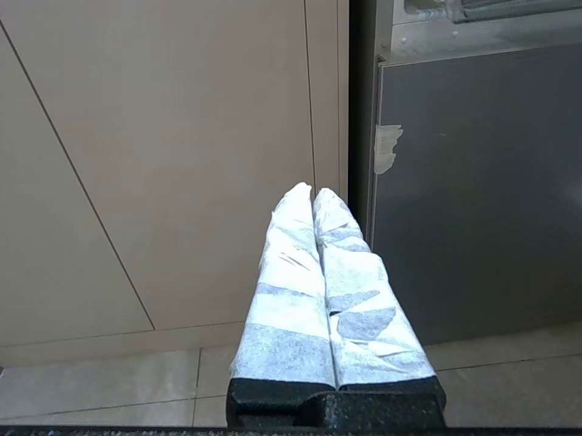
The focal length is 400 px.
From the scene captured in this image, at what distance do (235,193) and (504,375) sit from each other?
0.831m

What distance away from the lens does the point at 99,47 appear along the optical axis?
60.2 centimetres

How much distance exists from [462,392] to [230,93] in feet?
2.965

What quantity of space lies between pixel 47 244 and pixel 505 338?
1183 mm

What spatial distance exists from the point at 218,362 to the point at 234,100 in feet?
2.454

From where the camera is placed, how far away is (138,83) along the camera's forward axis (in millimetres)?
643

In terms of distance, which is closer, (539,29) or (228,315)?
(539,29)

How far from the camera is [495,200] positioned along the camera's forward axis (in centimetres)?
77.2

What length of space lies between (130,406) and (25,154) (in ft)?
2.270

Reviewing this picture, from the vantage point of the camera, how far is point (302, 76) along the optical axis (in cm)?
67.1

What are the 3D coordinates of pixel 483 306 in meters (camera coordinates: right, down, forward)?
(0.479, 0.222, 0.999)

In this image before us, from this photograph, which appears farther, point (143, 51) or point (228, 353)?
point (228, 353)

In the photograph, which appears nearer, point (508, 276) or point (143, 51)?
point (143, 51)

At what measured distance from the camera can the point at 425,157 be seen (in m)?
0.695

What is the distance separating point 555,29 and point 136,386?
1204mm

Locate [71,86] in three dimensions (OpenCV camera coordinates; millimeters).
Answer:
(-358, -214, 635)

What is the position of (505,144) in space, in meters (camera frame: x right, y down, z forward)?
(0.369, -0.126, 0.693)

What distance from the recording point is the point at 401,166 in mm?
702

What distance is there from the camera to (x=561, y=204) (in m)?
0.798

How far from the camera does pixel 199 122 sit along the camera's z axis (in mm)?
698

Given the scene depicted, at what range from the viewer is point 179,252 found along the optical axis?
2.928 feet
